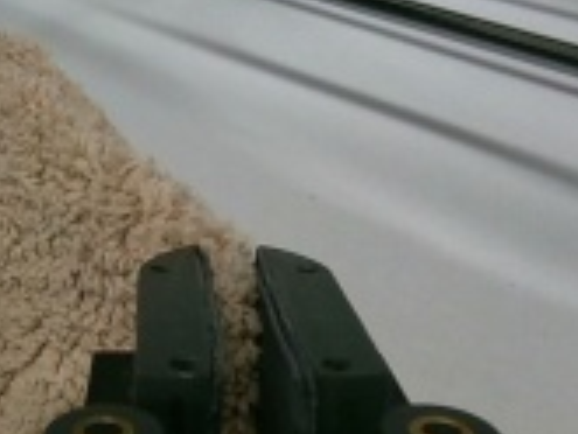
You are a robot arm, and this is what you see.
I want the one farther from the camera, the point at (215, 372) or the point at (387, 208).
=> the point at (387, 208)
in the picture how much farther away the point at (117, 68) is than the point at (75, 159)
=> about 0.062 m
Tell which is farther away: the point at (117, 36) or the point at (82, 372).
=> the point at (117, 36)
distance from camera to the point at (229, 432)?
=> about 0.095 m
